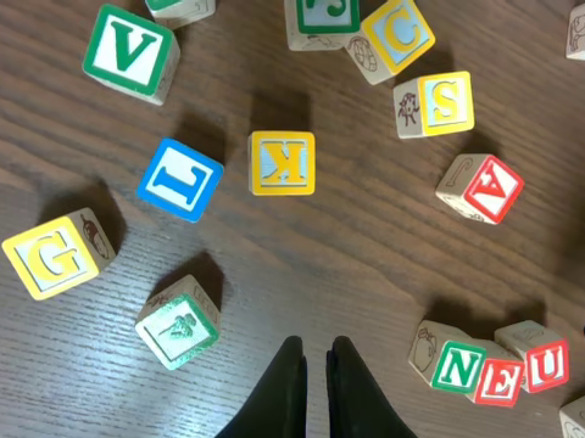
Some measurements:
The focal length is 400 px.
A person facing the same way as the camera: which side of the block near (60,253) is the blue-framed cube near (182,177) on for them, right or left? right
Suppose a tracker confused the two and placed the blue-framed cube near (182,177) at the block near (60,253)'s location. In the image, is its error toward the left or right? left
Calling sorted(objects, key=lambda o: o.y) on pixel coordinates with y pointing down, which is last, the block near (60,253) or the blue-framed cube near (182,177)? the block
